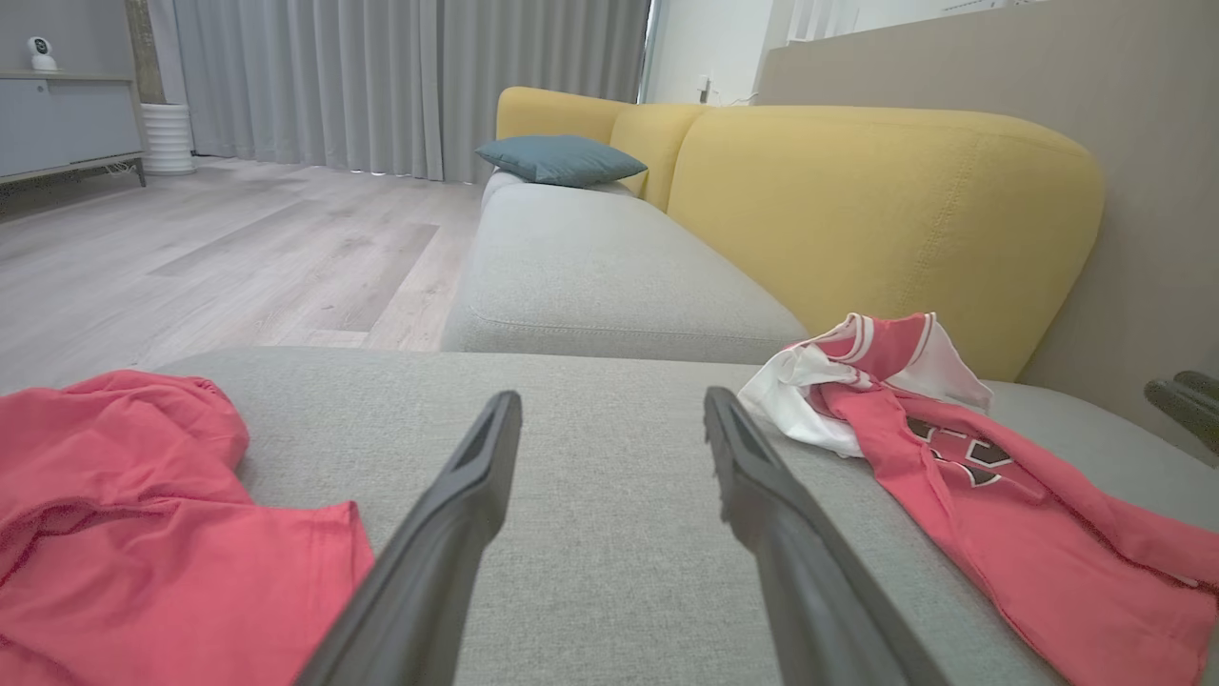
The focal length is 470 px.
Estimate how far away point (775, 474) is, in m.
0.078
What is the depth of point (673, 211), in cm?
153.3
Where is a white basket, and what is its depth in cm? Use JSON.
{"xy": [167, 117], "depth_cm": 233.1}
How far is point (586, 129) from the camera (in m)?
2.601
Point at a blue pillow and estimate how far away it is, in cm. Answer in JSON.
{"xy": [560, 160], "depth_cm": 158.3}
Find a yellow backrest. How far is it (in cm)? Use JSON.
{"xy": [890, 212], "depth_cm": 64.2}
